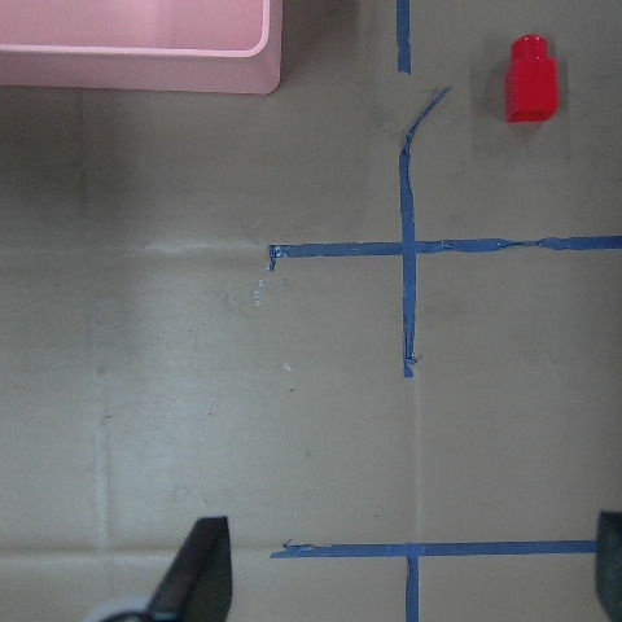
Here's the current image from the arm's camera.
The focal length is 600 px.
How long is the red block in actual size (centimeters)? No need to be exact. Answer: approx. 6 centimeters
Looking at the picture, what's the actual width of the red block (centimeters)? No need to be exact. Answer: approx. 4 centimeters
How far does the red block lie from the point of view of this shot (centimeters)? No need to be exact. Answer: approx. 43 centimeters
